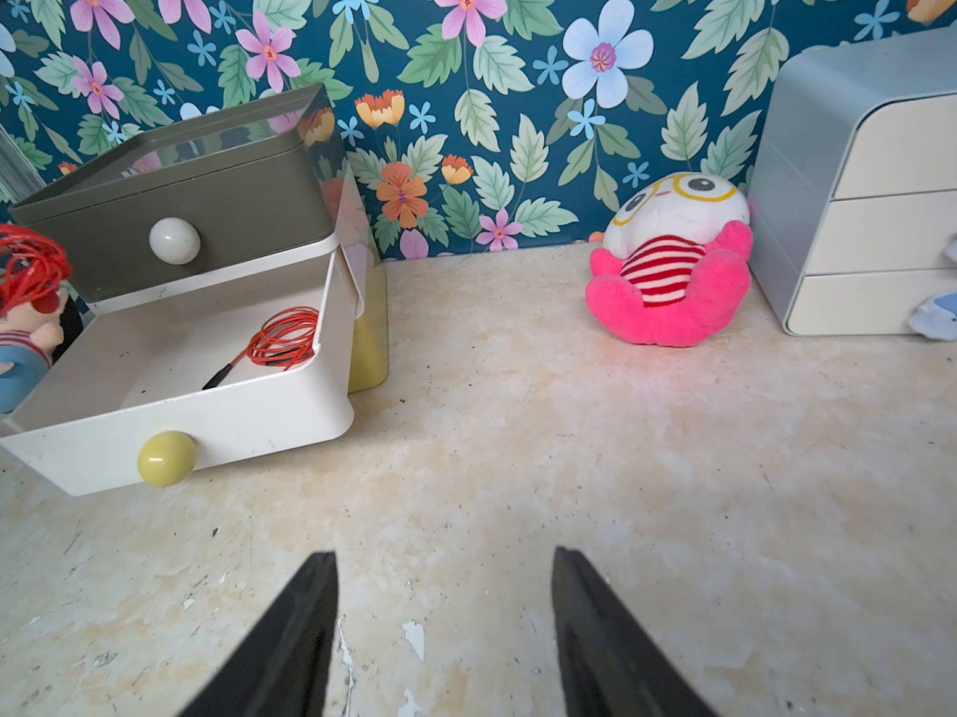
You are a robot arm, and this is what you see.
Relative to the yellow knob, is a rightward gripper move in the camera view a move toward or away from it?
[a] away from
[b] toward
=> a
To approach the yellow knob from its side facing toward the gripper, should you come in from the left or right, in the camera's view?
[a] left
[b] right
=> b
